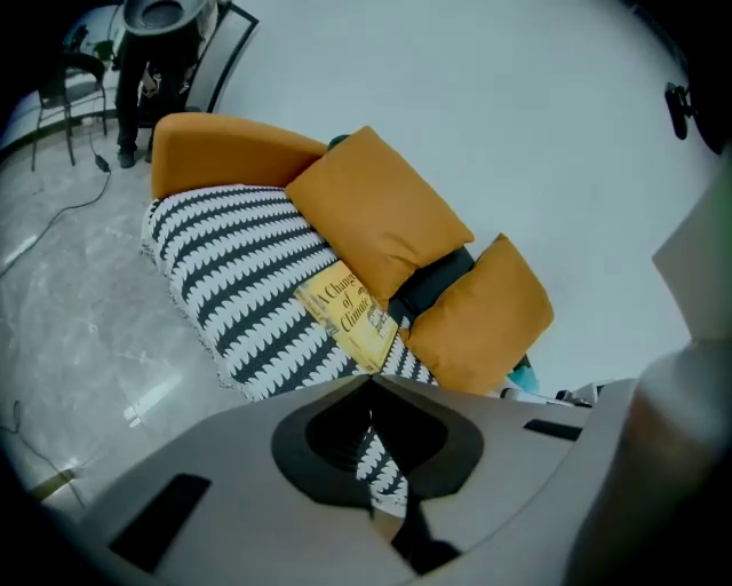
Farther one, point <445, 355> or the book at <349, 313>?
Point <445, 355>
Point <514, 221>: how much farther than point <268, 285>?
Around 17.1 centimetres
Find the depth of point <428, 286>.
Around 59.1 centimetres
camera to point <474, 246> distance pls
Around 57.1 centimetres
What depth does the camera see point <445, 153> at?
Around 47.8 centimetres
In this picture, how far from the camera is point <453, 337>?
Around 44.4 centimetres
